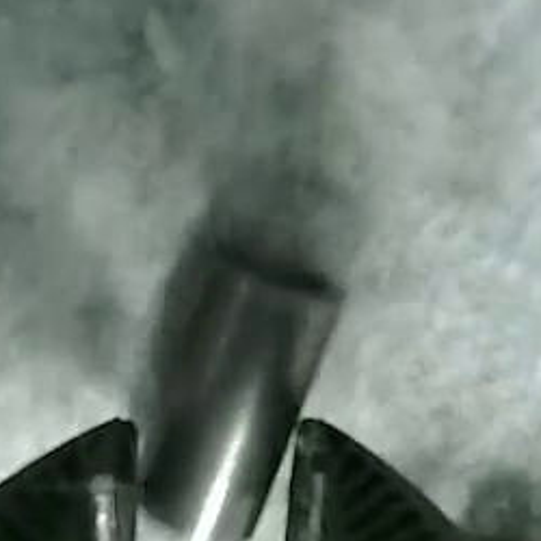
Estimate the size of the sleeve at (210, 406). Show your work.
Real size ~ 3.8 cm
Opposite edges: (163, 522), (273, 253)
Apparent size = sqrt((273 - 163)**2 + (522 - 253)**2) = 291 px
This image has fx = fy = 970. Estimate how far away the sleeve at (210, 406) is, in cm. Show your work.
Depth = focal length * real size / apparent size = 970 * 3.8 / 291 = 12.7 cm
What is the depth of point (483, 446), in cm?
14.1
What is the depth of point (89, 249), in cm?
12.9
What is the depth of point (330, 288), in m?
0.132
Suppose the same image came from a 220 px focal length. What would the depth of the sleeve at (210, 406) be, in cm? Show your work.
Depth = focal length * real size / apparent size = 220 * 3.8 / 291 = 2.9 cm
